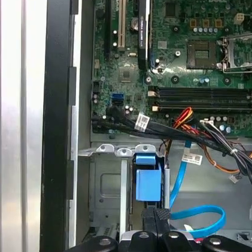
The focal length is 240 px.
How far back from the lens is the point at [91, 34]? Measure in cm. Just the number.
Answer: 34.6
Camera-to-point at [235, 0] range? Measure in cm. Just the number.
Answer: 34.1
Less than 56 cm from the camera: is that where the point at [101, 227] is?
Answer: yes
How far apart are the point at [235, 0] and the point at [193, 7] in real space, point to point? Measure in cm. Just the number.
Answer: 6.3
